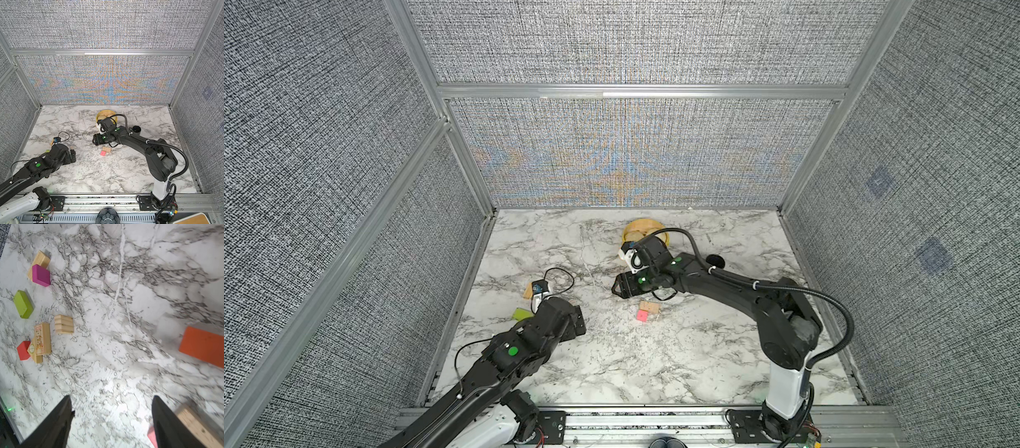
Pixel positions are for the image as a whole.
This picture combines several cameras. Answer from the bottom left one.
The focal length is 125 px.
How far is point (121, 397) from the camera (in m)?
0.19
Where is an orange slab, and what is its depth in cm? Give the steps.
Location: (216, 350)
Edges: (212, 363), (221, 335)
Size in the image = sqrt((221 - 212)^2 + (363 - 335)^2) = 29 px
Real size ≈ 3.0 cm
Depth = focal length * real size / size in the image = 125 * 3.0 / 29 = 12.9 cm
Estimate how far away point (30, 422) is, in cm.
27.5
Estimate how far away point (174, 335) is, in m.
0.16
